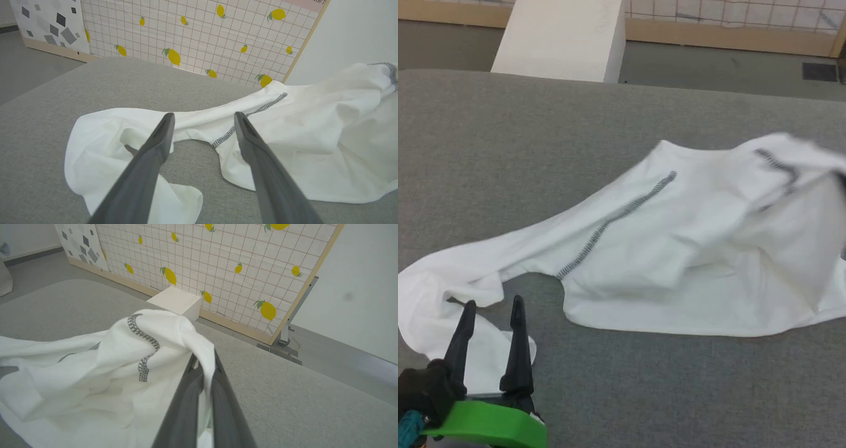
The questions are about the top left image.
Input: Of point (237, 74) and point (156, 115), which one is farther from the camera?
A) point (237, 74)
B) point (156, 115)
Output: A
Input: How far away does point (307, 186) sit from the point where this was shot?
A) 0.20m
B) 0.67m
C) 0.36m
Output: A
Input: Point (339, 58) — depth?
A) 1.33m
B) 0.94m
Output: B
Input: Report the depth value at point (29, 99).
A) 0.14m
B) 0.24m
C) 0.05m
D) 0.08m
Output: B
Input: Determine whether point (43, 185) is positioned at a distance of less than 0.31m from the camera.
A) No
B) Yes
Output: B
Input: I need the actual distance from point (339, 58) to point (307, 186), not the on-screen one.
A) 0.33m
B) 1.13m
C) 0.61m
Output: B
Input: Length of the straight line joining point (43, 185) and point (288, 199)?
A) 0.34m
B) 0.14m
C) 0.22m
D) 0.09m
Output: C
